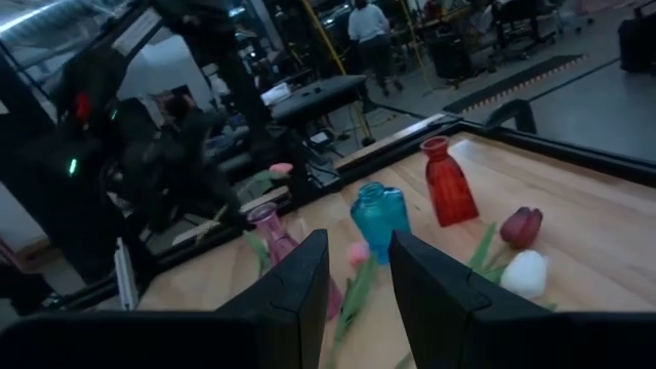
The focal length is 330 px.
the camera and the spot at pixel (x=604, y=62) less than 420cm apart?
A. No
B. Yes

B

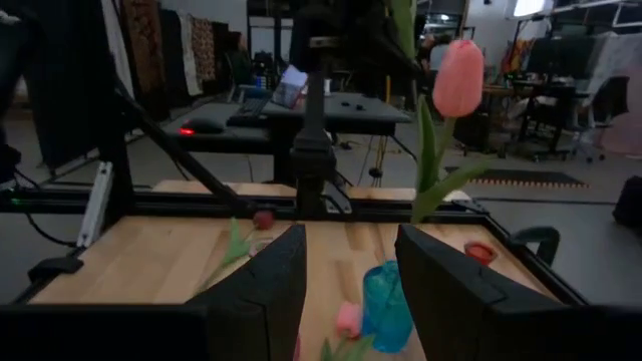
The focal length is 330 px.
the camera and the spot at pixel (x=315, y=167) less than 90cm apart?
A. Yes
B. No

A

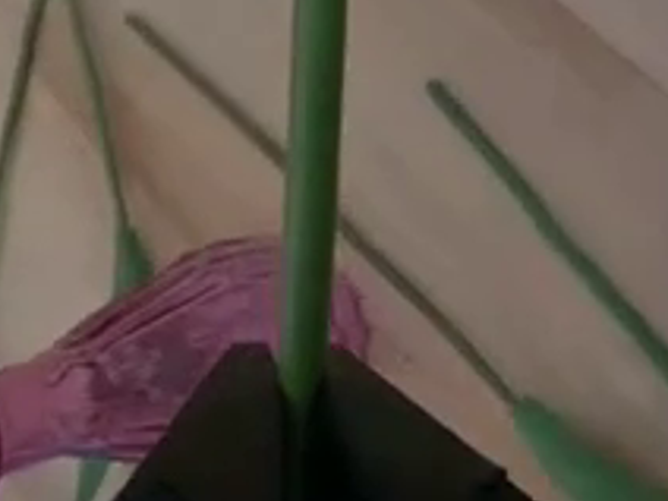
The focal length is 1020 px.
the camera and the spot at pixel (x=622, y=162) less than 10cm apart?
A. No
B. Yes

A

